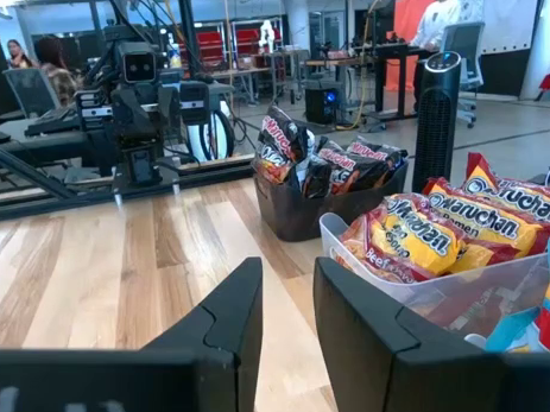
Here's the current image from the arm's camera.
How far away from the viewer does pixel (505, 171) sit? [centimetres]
328.8
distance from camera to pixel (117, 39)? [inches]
22.3
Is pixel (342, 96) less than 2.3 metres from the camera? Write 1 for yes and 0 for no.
0
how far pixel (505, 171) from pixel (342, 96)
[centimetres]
244.6
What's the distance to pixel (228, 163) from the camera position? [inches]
32.6
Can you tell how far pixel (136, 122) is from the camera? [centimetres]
52.5
